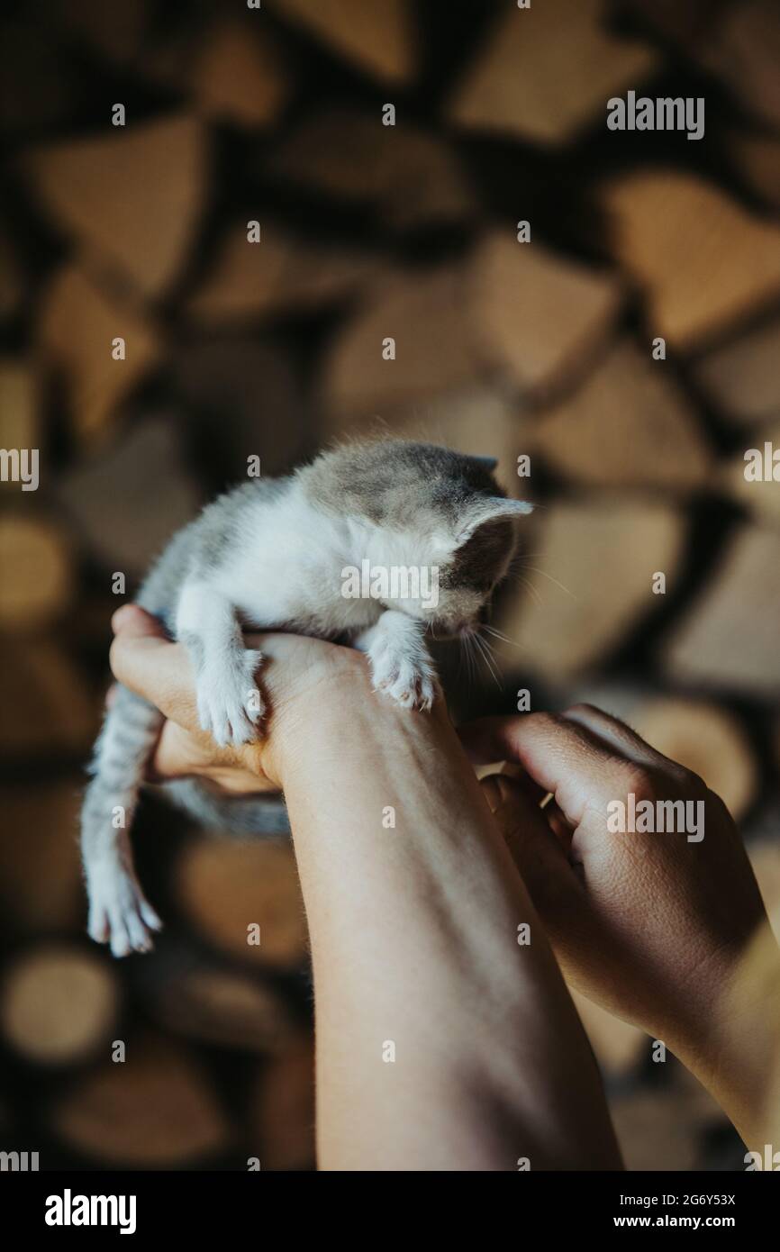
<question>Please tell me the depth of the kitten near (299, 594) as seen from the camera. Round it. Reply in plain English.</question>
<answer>Roughly 43 cm.</answer>
